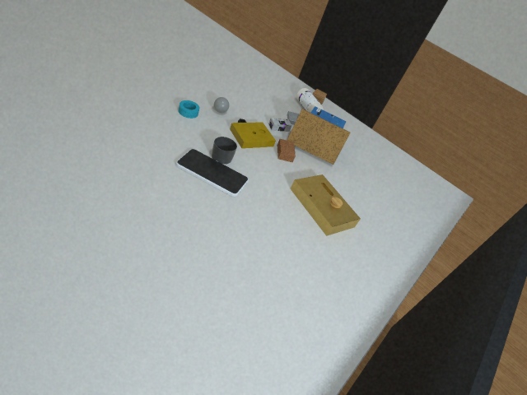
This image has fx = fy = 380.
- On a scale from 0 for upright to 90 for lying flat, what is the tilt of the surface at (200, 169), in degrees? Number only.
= 89
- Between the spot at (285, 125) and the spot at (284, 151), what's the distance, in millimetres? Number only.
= 121
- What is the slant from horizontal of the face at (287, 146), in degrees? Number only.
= 0
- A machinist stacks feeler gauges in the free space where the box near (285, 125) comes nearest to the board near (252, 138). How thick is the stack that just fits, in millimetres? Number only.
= 28
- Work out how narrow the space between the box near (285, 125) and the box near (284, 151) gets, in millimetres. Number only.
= 61
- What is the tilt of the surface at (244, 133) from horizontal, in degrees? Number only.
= 1
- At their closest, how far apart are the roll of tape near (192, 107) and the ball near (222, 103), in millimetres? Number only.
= 42
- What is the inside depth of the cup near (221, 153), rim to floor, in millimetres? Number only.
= 34
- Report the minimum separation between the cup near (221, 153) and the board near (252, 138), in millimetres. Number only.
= 43
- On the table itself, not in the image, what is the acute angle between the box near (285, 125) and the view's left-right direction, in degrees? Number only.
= 18
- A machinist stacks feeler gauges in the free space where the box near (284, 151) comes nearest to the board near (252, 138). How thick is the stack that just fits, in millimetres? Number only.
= 10
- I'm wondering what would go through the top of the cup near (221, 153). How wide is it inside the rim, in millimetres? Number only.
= 49
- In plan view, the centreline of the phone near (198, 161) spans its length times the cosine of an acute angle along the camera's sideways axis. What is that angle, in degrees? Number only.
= 23
